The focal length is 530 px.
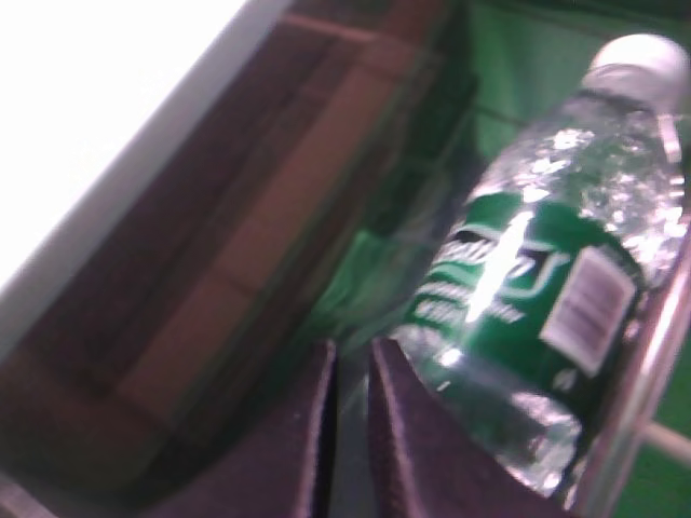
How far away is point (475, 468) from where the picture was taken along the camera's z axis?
7.1 cm

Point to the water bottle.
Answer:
(551, 292)

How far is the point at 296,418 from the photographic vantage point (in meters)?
0.085

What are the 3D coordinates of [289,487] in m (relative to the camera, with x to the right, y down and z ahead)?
(-0.007, 0.030, 0.066)

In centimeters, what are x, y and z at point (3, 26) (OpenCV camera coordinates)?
(-13.2, -8.3, 20.6)

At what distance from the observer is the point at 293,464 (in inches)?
2.84

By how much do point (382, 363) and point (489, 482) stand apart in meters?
0.039

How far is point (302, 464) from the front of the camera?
0.072m

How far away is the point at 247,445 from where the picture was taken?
0.078 m

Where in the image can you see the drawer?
(271, 248)

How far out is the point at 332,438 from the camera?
0.109m

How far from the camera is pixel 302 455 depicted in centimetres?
7.5

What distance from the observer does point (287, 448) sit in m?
0.076
